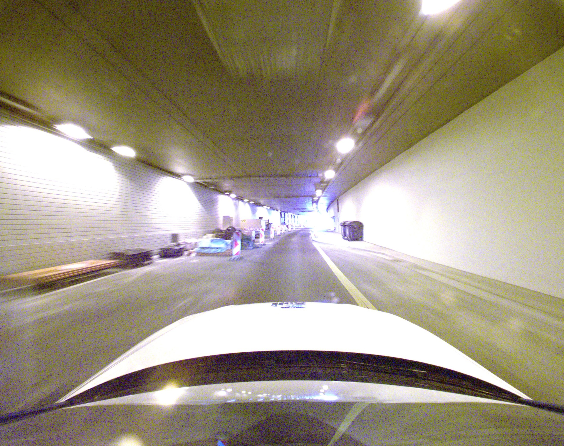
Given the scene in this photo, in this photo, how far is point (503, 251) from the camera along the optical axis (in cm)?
478

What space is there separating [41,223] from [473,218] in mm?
11741

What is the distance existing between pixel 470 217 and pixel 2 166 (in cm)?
1189

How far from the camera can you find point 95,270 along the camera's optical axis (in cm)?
621

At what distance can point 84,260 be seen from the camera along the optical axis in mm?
6970

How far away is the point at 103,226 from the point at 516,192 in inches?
476

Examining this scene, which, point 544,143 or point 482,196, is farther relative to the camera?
point 482,196

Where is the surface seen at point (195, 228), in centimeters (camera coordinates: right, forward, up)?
(-627, 1468, -44)

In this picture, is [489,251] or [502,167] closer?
[502,167]

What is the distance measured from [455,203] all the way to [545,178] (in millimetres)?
2272

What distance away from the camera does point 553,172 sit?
3826 millimetres

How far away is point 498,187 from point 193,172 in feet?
41.5

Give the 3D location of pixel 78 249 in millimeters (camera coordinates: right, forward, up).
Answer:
(-6679, 6796, -873)

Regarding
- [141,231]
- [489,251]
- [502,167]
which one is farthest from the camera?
[141,231]

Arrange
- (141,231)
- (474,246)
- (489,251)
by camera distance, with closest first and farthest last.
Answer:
1. (489,251)
2. (474,246)
3. (141,231)

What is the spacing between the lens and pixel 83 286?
5.28m

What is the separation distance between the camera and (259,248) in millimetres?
12679

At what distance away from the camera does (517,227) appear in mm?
4473

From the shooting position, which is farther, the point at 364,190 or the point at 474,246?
the point at 364,190

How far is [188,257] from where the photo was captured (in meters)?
9.52

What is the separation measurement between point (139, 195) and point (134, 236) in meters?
1.88

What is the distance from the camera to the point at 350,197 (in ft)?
62.6

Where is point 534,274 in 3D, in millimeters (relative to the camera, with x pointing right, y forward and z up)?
(4906, 4164, -1028)
